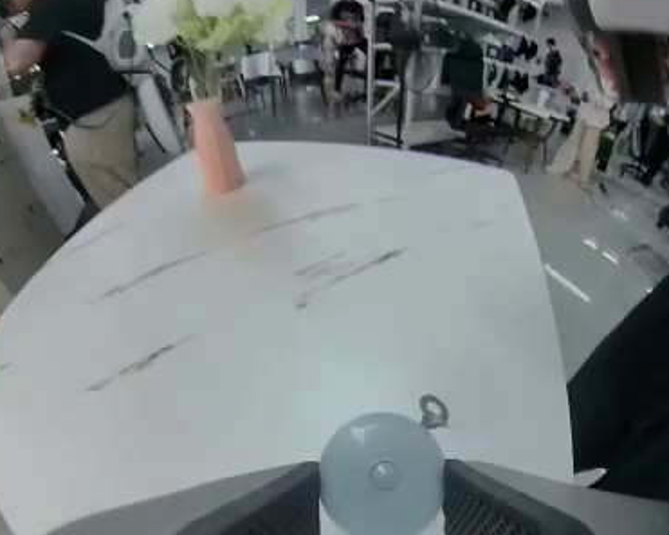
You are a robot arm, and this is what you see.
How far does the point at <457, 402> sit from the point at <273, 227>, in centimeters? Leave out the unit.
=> 26.8
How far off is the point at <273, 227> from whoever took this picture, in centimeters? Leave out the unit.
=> 32.7
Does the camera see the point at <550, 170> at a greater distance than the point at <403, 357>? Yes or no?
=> yes
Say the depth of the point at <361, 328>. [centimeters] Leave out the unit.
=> 20.6
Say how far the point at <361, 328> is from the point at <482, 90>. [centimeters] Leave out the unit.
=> 308.6
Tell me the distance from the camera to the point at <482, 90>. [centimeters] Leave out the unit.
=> 229.7
